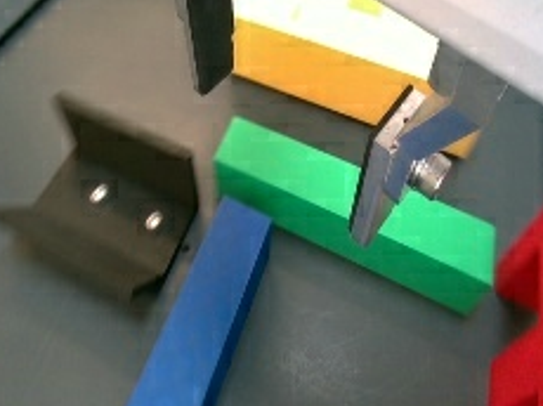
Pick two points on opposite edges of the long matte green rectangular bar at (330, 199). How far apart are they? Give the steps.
Actual size ≈ 19.8 cm
Edge pixels: (219, 146), (492, 276)
Apparent size = √((492 - 219)² + (276 - 146)²) = 302 px
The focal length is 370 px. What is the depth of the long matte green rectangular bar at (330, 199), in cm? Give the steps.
Depth = focal length × actual size / apparent size = 370 × 19.8 / 302 = 24.3 cm
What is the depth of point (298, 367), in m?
0.245
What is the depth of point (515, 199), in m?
0.307
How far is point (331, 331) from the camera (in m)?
0.256
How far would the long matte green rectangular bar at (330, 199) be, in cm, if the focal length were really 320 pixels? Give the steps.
Depth = focal length × actual size / apparent size = 320 × 19.8 / 302 = 21.0 cm
